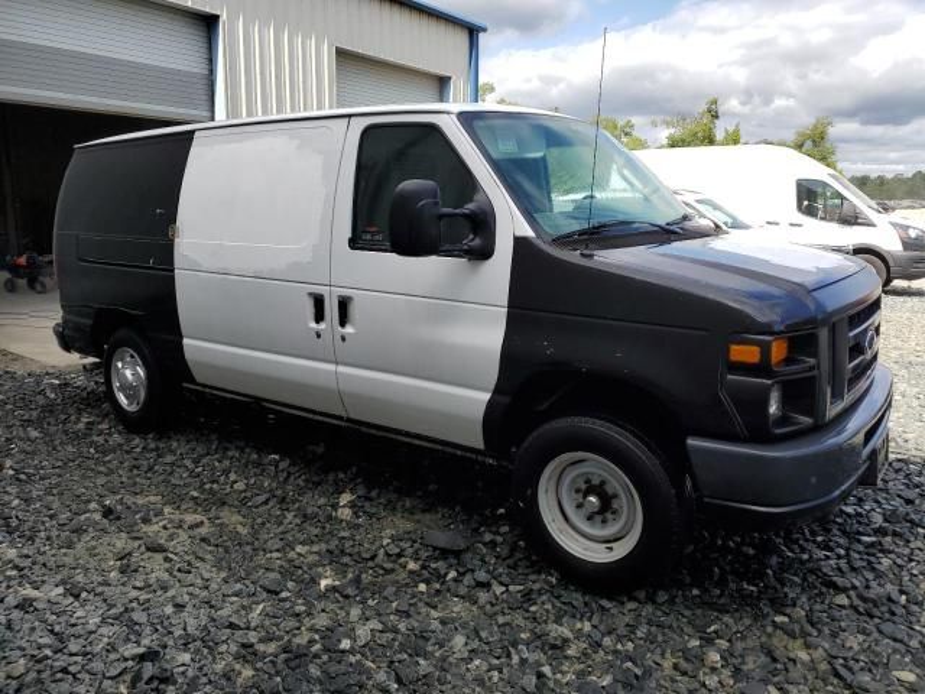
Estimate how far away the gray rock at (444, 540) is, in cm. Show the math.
Endpoints: (422, 538), (471, 543)
True size ≈ 24.3 cm
Apparent size = √((471 − 422)² + (543 − 538)²) = 49 px
Focal length ≈ 770 px
Distance from the camera = focal length × true size ÷ apparent size = 770 × 24.3 ÷ 49 = 381.9 cm
